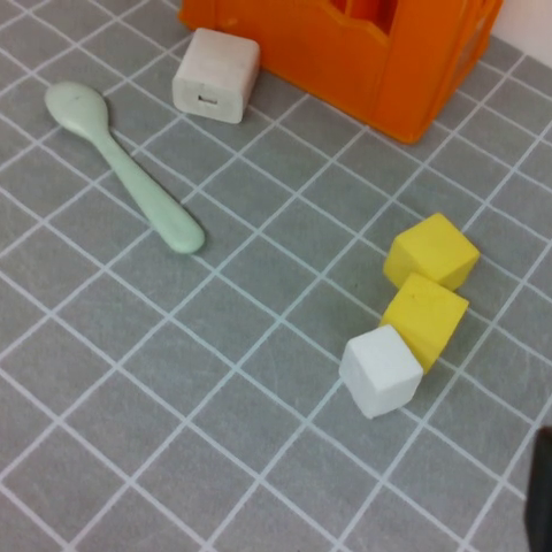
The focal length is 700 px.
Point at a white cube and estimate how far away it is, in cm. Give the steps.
Position in the image: (214, 77)
Opposite edges: (205, 117), (226, 33)
Apparent size = √((226 − 205)² + (117 − 33)²) = 87 px
Physical size ≈ 6.1 cm
Distance from the camera = focal length × physical size ÷ apparent size = 700 × 6.1 ÷ 87 = 49.1 cm
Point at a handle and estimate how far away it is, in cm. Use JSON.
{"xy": [176, 227], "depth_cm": 42.4}
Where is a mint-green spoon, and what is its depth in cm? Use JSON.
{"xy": [76, 106], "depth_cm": 46.4}
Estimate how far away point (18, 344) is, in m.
0.377
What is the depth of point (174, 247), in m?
0.417
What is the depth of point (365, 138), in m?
0.490
